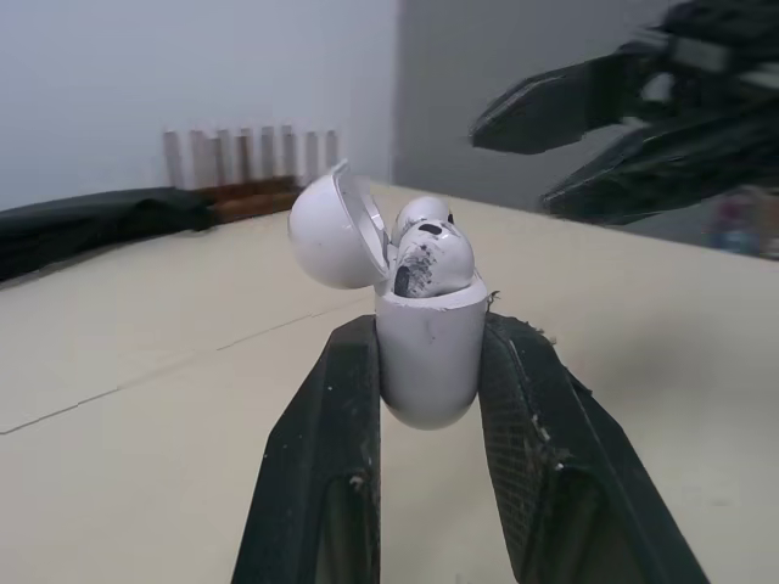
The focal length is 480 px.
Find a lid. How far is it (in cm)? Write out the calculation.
Location: (332, 231)
Endpoints: (314, 182), (359, 287)
Apparent span = √((359 − 314)² + (287 − 182)²) = 114 px
Actual span ≈ 2.0 cm
Depth = focal length × actual span / apparent span = 480 × 2.0 / 114 = 8.4 cm
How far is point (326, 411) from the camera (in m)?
0.065
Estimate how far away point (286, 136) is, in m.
0.735
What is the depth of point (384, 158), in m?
0.928
